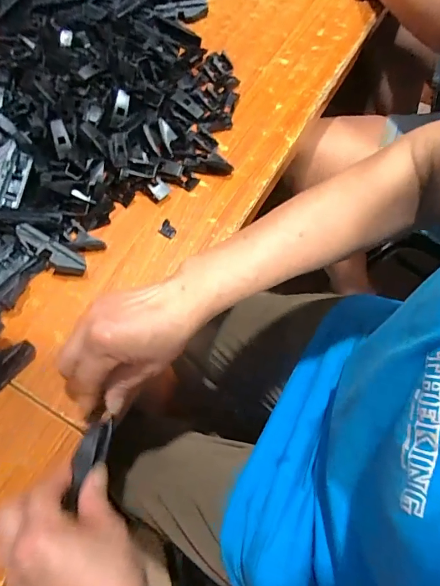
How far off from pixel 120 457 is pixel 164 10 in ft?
2.009

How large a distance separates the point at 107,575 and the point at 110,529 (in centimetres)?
3.2

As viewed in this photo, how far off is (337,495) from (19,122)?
1.657 feet

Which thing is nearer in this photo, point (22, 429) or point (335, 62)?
point (22, 429)

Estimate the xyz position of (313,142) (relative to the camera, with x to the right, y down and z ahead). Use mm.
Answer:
(139, -224, 612)

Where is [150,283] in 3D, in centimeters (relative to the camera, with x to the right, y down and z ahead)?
(-7.0, -1.0, 41.3)

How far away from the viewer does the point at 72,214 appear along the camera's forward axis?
428mm

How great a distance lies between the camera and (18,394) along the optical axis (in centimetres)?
37.6

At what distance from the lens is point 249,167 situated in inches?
18.37

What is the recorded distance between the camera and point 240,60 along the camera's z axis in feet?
1.741

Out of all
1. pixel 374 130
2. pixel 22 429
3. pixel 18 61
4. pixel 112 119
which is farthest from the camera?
pixel 374 130

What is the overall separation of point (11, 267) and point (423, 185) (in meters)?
0.366

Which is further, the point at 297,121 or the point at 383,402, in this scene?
the point at 297,121

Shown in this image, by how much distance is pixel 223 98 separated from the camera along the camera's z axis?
50.2 cm

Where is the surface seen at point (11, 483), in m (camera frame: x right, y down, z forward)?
(-0.175, 0.160, 0.346)

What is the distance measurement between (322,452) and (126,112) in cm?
41.9

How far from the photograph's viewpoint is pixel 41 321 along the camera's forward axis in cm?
40.0

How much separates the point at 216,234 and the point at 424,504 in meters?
0.299

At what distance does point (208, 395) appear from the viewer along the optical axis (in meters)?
0.655

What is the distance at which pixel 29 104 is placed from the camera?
1.530 feet

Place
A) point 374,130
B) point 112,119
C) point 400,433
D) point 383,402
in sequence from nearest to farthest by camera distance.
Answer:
1. point 400,433
2. point 383,402
3. point 112,119
4. point 374,130

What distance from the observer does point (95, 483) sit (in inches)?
12.63

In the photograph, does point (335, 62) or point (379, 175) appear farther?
point (335, 62)
